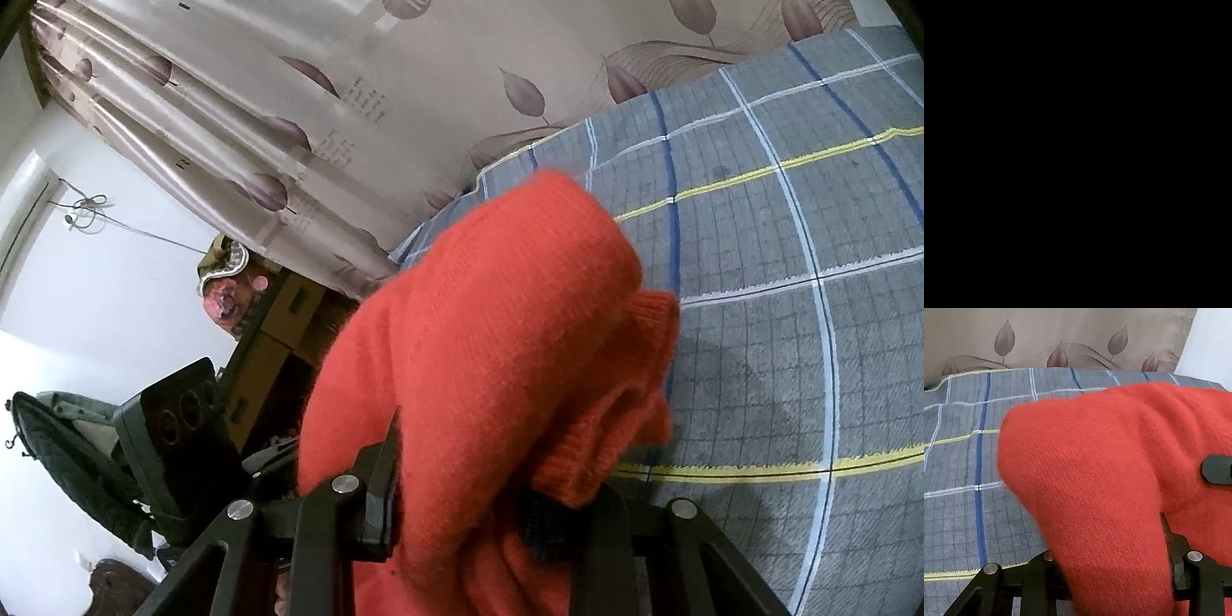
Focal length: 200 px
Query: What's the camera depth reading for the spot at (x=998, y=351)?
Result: The range from the camera to the spot at (x=998, y=351) is 41.7 cm.
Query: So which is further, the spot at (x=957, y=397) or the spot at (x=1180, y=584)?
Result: Between the spot at (x=957, y=397) and the spot at (x=1180, y=584), the object deeper in the scene is the spot at (x=957, y=397).
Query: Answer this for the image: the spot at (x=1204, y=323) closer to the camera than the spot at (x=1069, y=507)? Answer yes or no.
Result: no
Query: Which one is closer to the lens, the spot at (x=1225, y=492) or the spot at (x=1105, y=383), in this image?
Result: The spot at (x=1225, y=492) and the spot at (x=1105, y=383) differ in depth, and the closer of them is the spot at (x=1225, y=492).
